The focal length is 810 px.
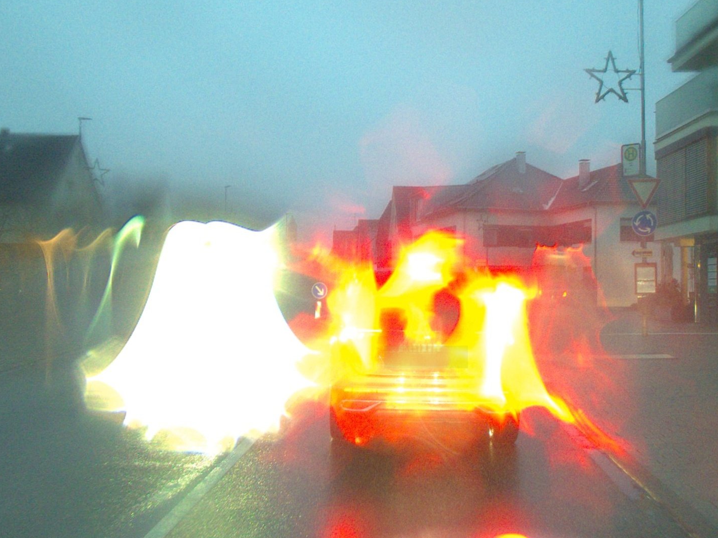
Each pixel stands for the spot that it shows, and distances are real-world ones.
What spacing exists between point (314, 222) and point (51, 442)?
49.9 ft

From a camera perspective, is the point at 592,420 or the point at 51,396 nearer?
the point at 592,420

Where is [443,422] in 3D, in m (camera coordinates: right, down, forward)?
(0.73, 1.26, 6.99)

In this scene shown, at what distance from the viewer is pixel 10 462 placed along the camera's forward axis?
22.2ft

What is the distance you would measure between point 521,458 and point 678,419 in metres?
2.47

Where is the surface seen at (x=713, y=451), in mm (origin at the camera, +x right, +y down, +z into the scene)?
(3173, 1554, 7175)

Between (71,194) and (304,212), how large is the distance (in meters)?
49.0

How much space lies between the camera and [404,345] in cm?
708

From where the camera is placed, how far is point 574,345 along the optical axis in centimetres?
1692

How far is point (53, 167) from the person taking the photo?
64155mm

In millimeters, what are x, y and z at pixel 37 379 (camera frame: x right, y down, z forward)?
(-4593, 1508, 11767)

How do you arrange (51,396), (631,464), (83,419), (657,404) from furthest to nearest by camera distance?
1. (51,396)
2. (657,404)
3. (83,419)
4. (631,464)

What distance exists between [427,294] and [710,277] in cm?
2283

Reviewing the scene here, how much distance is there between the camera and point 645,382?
11202 millimetres

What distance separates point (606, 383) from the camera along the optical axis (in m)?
11.2

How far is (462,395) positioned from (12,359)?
9.54 metres

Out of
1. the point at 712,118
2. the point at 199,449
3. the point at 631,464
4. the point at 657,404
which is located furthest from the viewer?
the point at 712,118

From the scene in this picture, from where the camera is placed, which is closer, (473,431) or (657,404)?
(473,431)

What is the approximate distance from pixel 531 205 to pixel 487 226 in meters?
4.19

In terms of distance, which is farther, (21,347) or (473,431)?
(21,347)

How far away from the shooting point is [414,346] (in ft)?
23.3

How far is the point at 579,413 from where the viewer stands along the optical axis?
9342mm

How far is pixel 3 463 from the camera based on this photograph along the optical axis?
6.77 m
